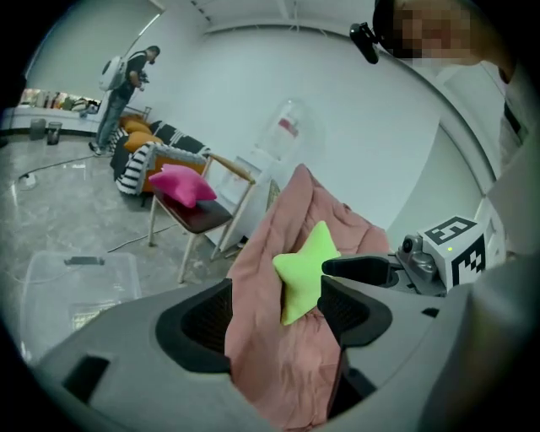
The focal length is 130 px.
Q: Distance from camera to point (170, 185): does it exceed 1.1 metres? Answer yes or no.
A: no
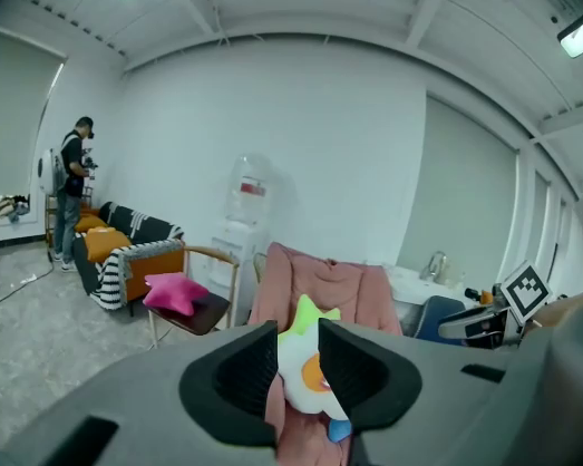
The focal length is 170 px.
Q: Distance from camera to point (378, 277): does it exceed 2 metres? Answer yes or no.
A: no
